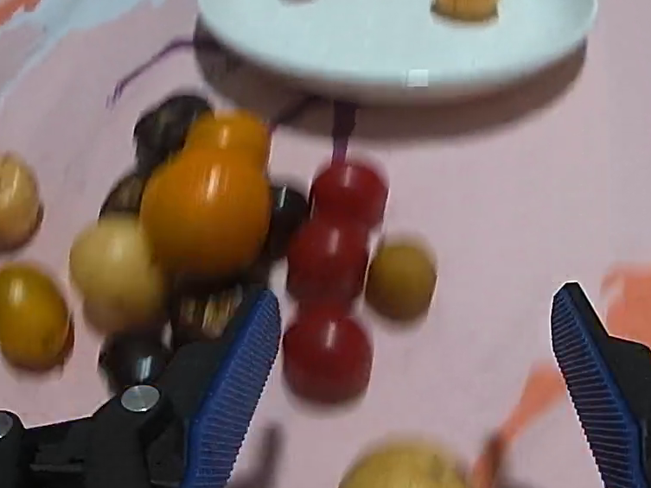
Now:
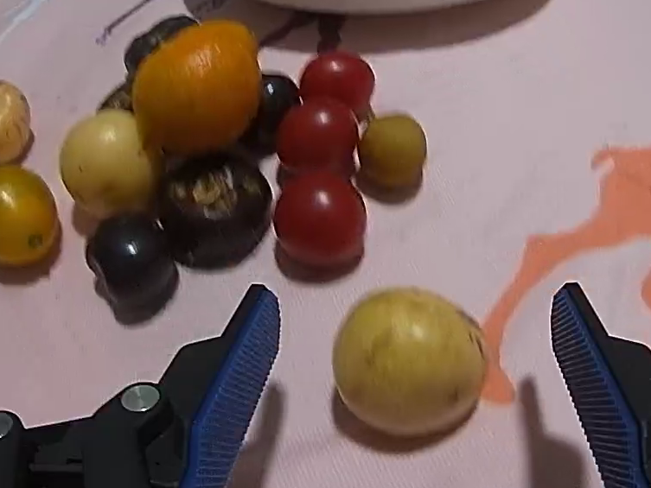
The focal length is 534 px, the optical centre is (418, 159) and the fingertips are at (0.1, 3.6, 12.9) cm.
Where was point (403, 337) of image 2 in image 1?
out of view
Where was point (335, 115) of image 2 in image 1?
[345, 239]
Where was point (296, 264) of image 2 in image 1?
[302, 392]
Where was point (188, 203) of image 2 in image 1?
[198, 324]
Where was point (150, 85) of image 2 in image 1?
[158, 206]
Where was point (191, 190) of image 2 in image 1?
[202, 307]
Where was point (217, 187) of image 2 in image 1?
[228, 309]
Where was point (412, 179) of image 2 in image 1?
[420, 308]
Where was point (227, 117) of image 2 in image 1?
[236, 247]
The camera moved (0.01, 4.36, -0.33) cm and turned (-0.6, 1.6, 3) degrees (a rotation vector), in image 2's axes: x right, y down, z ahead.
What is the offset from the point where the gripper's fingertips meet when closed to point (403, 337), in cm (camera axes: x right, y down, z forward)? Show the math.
In image 1: out of view, so can't triangulate
Depth by eye ≈ 11.7 cm
Right of the camera ≈ -0.3 cm
Down from the camera ≈ 4.1 cm
Offset = (right, down, depth) - fingertips = (-0.3, 4.1, 11.7) - (0.1, 3.6, 12.9) = (-0.4, 0.5, -1.2) cm
Between the fingers? yes
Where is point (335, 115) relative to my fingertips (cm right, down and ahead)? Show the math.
In image 1: (345, 239)
Lens distortion: small
With the camera's turn undone = (345, 239) rotated by (0.6, -1.6, -3) degrees = (334, 238)
Disparity in y = 238 - 115 = 123 px
Pixels from centre = 238 - 159 = 79 px
Depth = (focal length · move down - pixels from centre · move ahead) / disparity = (534 · 4.36 - 79 · (-0.33)) / 123 = (2328.24 - (-26.07)) / 123 = 2354.31 / 123 = 19.1 cm
Right of the camera = (x - centre x) · depth / focal length = (335 - 418) · 19.1 / 534 = -3.0 cm
Down from the camera = (y - centre y) · depth / focal length = (115 - 159) · 19.1 / 534 = -1.6 cm
Offset = (right, down, depth) - fingertips = (-3.0, -1.6, 19.1) - (0.1, 3.6, 12.9) = (-3.1, -5.2, 6.2) cm
Between the fingers? no
